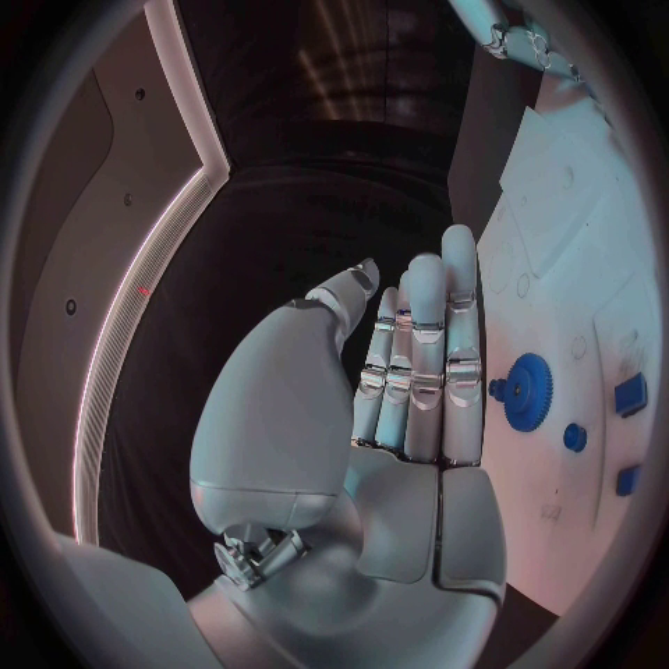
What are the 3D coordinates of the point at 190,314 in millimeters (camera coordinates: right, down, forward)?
(-714, -84, 756)

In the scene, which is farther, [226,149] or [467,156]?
[226,149]

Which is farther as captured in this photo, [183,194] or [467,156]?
[183,194]

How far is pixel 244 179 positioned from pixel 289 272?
875mm

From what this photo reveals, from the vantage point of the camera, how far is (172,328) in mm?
746

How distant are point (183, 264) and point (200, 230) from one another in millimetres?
216

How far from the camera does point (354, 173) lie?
2.976 ft

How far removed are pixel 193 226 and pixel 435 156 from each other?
1.541 m

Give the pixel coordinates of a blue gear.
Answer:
[530,392]

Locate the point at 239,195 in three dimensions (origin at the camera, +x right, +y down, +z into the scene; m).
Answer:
(-0.633, -0.723, 1.000)

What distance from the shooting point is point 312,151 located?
3.141 feet

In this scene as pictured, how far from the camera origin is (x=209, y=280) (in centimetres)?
80.2

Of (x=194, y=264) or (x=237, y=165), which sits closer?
(x=194, y=264)

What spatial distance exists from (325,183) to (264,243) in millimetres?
429

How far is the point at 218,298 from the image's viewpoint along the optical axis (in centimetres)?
75.7

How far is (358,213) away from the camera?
0.799 metres

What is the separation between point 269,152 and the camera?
3.310ft

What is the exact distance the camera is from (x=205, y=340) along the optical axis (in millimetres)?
699
